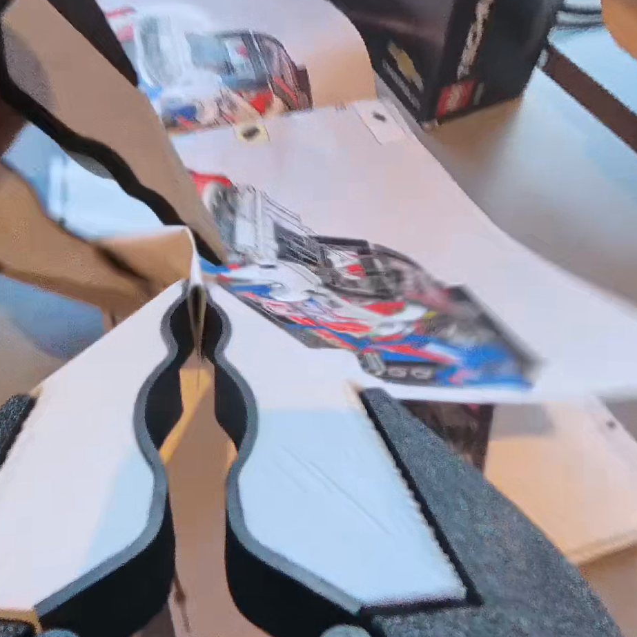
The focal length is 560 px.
Checking: how far is the spot at pixel (x=199, y=442) from my camera right now? Tell me briefly.
Answer: The depth is 0.247 metres.
Of the two, the spot at pixel (x=231, y=419) and the spot at pixel (x=378, y=275), which is closest to the camera? Tell me briefly.
Answer: The spot at pixel (x=231, y=419).
Estimate how far from the lens the spot at pixel (x=98, y=61) is. Tell me briefly.
Answer: Maybe 0.158 metres.
Say the depth of the spot at pixel (x=31, y=232). Tell me briefly.
Answer: The spot at pixel (x=31, y=232) sits about 0.150 metres away.
Give the depth of the spot at pixel (x=395, y=575) relative to the camera. Tell me briefly.
Answer: 0.069 metres, roughly.
